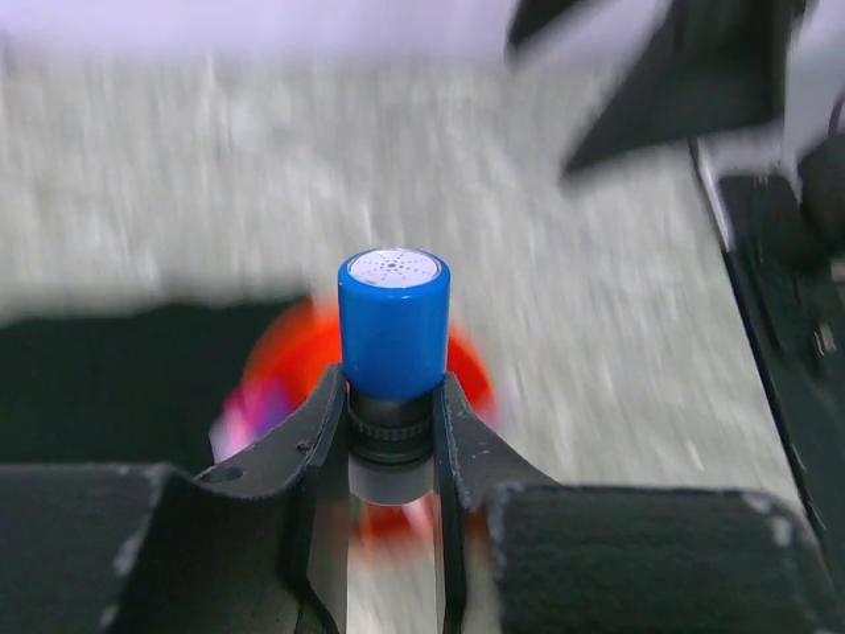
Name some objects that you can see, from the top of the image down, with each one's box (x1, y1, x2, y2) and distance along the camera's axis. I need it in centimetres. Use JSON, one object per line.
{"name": "black mat", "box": [0, 296, 301, 473], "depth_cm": 37.0}
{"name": "orange bowl", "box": [243, 300, 495, 549], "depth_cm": 33.1}

